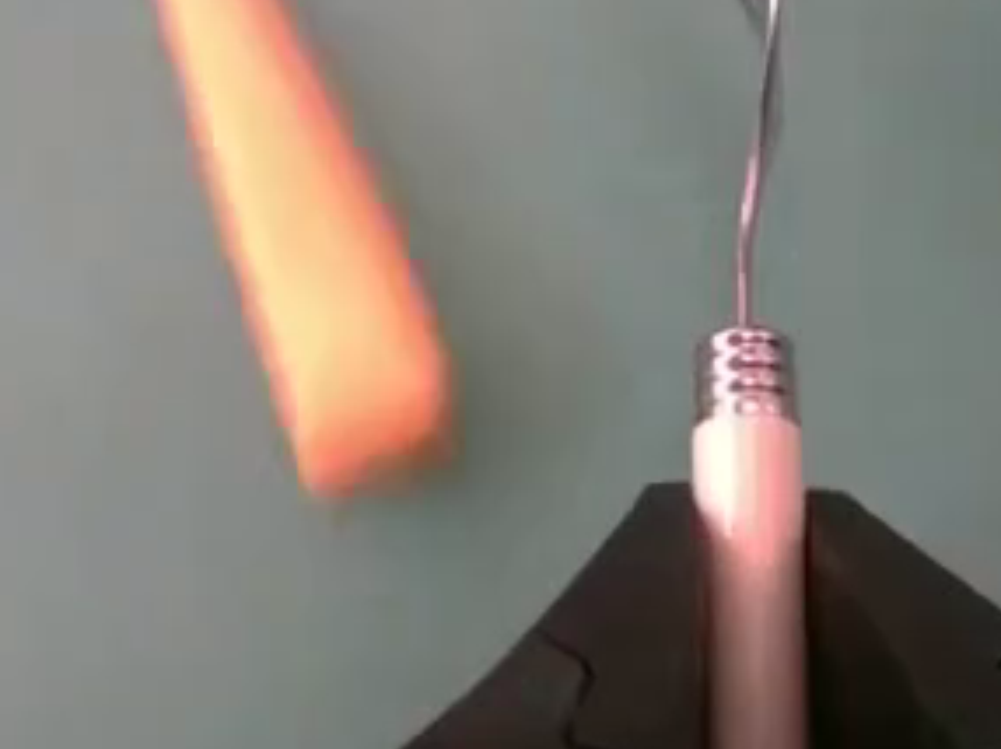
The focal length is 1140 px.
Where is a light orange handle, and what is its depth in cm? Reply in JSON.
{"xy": [341, 323], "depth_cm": 13.0}
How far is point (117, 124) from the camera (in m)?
0.162
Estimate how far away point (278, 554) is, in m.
0.135
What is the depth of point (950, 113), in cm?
14.6
